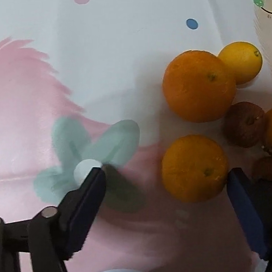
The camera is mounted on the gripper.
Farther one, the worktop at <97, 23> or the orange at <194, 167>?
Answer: That would be the worktop.
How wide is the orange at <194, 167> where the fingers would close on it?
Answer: Roughly 3.8 cm.
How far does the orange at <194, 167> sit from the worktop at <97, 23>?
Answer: approx 11.7 cm
